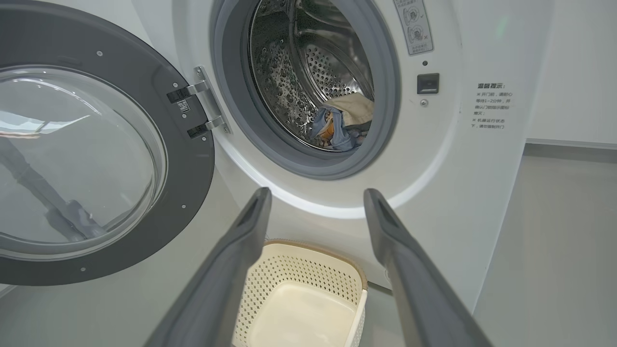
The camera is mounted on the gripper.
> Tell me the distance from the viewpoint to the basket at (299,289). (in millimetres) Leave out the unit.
552
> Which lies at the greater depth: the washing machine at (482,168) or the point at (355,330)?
point at (355,330)
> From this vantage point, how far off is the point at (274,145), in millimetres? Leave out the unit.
449
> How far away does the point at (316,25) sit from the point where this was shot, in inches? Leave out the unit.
22.8
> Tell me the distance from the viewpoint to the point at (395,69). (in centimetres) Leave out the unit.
24.5
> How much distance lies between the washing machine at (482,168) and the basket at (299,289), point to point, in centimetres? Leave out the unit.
46.2
